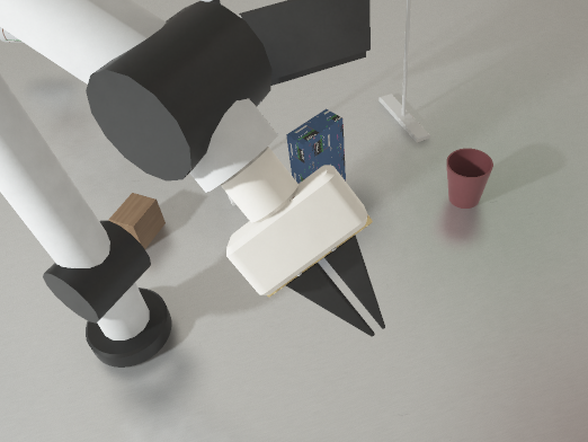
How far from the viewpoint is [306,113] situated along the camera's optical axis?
1.231 m

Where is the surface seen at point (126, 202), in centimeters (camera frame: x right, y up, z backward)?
(-29.2, 3.3, -100.4)

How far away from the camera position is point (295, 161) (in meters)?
0.937

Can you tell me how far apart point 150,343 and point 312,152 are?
1.249 ft

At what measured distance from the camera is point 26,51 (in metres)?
1.539

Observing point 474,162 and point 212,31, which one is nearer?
point 212,31

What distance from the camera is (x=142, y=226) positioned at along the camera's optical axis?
3.229 feet

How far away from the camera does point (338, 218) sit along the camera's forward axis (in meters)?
0.437

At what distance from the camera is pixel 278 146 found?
116.6cm

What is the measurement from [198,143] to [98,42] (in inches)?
4.03

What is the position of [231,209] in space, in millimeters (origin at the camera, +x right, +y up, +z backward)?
(-115, 22, -1056)

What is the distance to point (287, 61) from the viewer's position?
977 millimetres

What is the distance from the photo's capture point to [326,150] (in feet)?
3.080

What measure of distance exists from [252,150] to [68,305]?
0.491 meters

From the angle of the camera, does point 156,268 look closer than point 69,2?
No

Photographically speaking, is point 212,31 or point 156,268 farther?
point 156,268

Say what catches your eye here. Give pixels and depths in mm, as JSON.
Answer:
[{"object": "block", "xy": [140, 218], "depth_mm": 974}, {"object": "cup", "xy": [468, 166], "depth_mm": 1001}]

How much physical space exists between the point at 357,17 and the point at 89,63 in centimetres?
65.9
